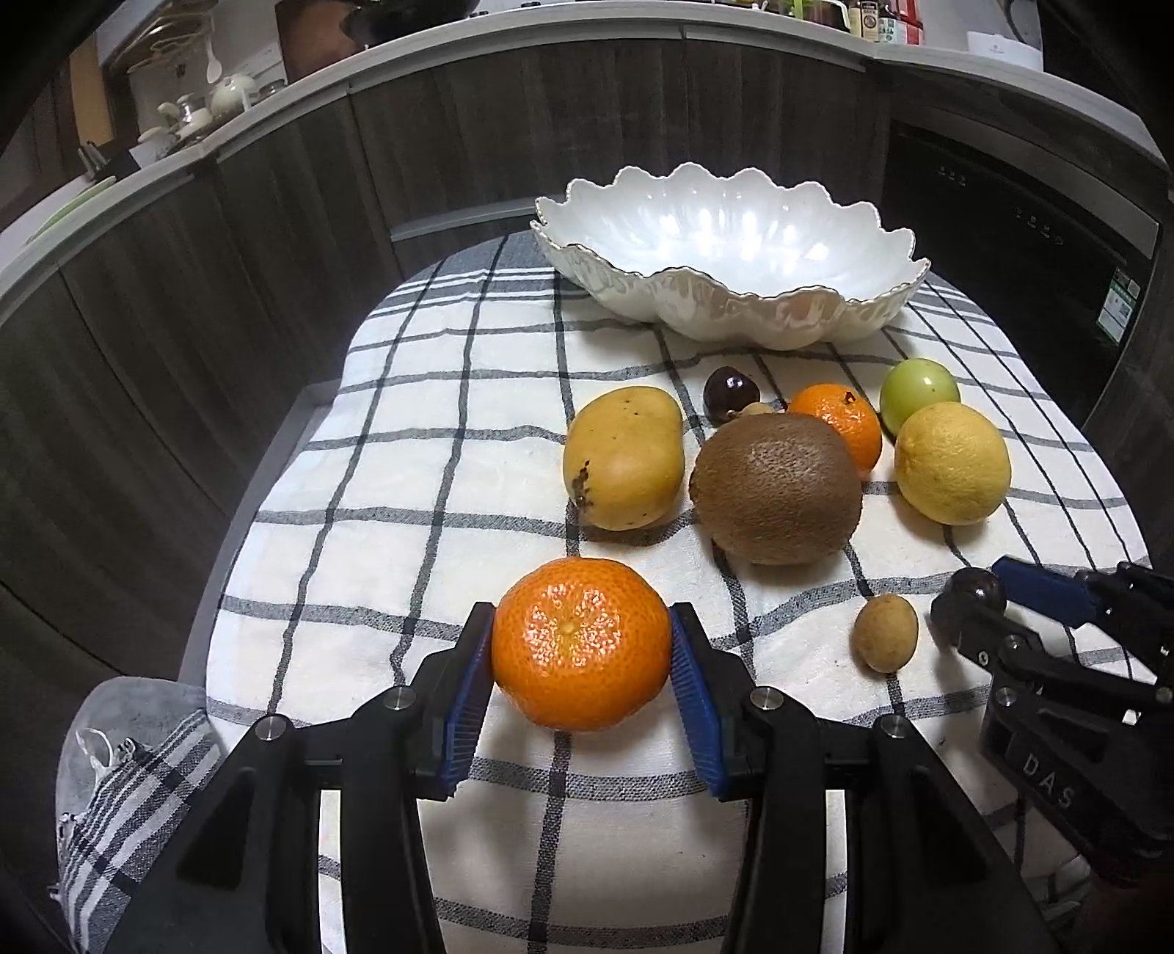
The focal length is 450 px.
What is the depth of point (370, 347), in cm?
30.1
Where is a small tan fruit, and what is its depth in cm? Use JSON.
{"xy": [886, 624], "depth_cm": 12.0}
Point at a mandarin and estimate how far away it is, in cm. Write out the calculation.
Location: (580, 630)
Edges: (491, 643), (671, 643)
Apparent size = 671 − 491 = 180 px
True size ≈ 4.1 cm
Distance from the camera = focal length × true size ÷ apparent size = 450 × 4.1 ÷ 180 = 10.2 cm
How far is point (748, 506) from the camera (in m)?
0.14
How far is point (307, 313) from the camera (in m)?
0.84
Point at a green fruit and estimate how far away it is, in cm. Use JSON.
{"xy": [919, 382], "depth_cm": 17.2}
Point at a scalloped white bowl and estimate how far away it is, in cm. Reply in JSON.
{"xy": [743, 256], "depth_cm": 33.7}
